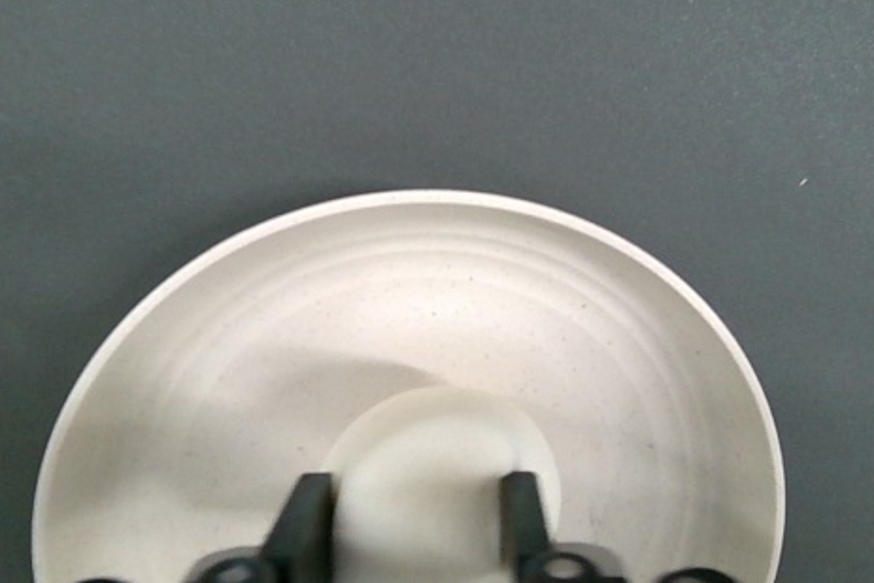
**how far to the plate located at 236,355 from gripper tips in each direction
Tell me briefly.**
Go 2.0 in to the left, 1.5 in up and 1.2 in forward.

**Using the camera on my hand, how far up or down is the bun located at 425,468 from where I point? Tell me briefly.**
It's 0.9 in up.

